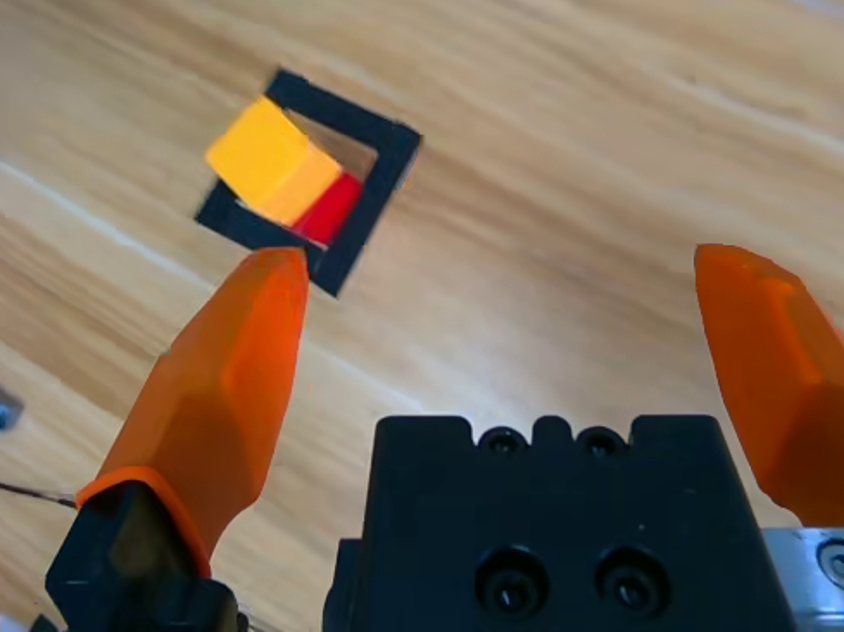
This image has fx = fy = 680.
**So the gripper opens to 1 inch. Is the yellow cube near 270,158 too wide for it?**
yes

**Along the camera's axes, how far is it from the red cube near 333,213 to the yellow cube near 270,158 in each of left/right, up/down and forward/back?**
left by 0.7 inches / up by 0.9 inches / back by 2.3 inches

